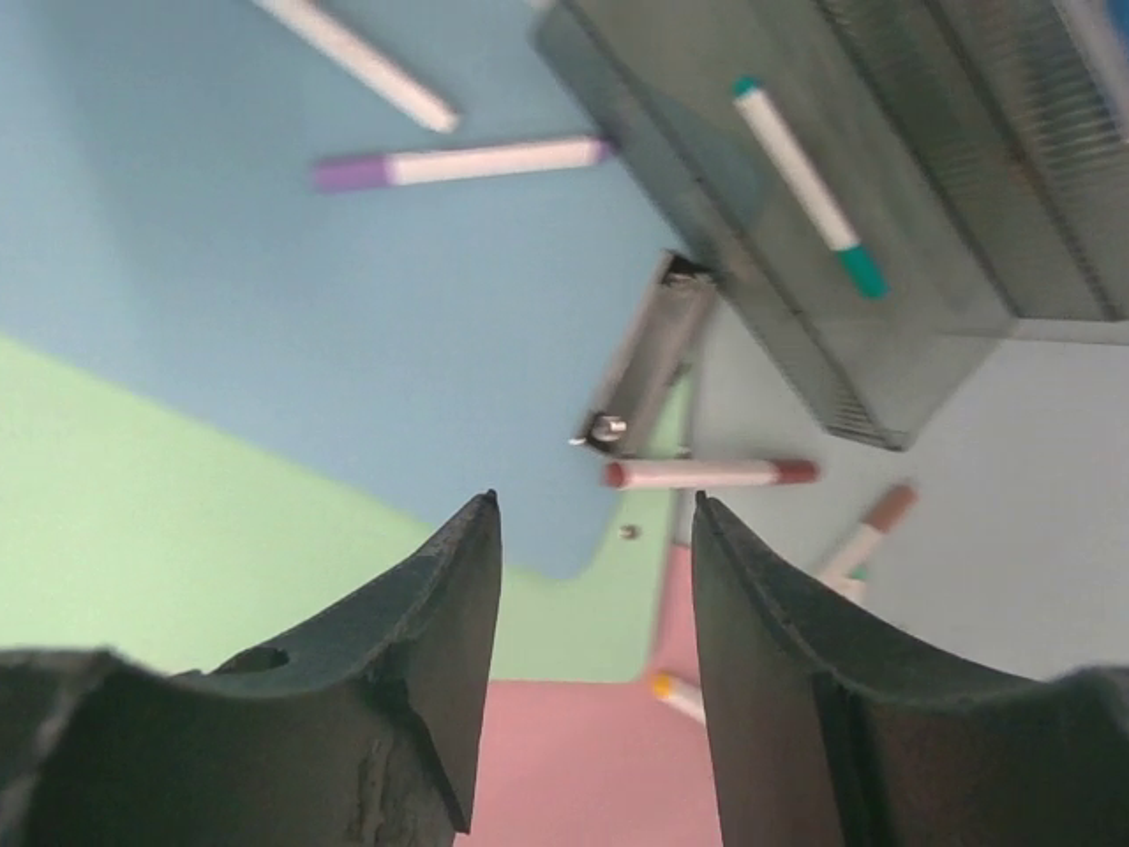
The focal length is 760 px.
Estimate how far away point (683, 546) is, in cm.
38.1
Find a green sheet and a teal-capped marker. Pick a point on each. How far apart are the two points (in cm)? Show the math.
Green sheet: at (90, 524), depth ≈ 29.5 cm
Teal-capped marker: at (750, 97), depth ≈ 34.1 cm
Gap in the image plane ≈ 32.5 cm
Depth gap = 34.1 − 29.5 = 4.6 cm
Total distance = √(gap in the image plane² + depth gap²) = √(32.5² + 4.6²) = 32.8 cm
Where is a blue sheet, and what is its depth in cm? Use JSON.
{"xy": [381, 327], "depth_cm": 31.7}
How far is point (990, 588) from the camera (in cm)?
44.6
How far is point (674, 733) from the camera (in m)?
0.391
